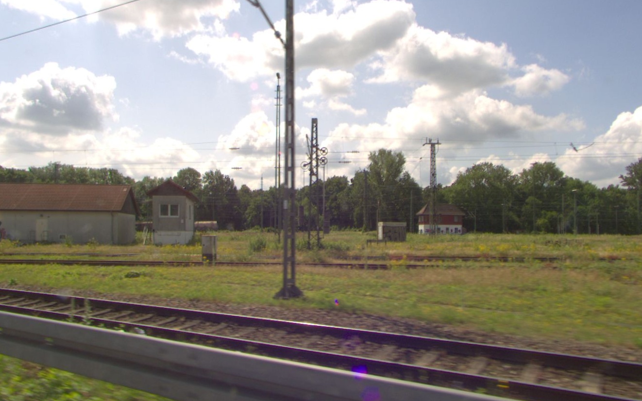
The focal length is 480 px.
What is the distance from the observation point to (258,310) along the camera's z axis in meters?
9.48

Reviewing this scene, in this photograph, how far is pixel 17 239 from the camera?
41.4 metres

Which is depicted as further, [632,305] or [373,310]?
[632,305]

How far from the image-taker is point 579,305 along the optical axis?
33.4 feet

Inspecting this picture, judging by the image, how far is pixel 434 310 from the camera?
8870mm

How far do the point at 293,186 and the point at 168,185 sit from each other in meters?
37.7

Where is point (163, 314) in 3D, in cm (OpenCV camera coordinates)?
(-314, 217, 928)

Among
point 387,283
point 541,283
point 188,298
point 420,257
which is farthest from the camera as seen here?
point 420,257

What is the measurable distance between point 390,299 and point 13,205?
49687 mm

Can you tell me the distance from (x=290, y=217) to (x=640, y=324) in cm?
700

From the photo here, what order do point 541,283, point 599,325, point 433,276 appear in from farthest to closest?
point 433,276
point 541,283
point 599,325

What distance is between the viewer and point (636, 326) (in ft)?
27.1

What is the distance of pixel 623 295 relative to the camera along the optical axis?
11126mm

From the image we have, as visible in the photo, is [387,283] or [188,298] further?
[387,283]

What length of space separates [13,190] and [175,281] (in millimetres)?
48132

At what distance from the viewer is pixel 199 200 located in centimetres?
5436

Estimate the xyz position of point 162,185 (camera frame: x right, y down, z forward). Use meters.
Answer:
(-15.35, -1.44, 45.64)

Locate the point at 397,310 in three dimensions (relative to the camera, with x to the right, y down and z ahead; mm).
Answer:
(1487, 2070, 9247)

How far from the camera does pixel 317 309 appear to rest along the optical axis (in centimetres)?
938

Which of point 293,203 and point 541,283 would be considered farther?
point 541,283

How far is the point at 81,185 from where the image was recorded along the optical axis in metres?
53.8

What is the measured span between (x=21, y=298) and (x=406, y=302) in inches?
366

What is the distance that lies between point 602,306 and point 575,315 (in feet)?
3.17
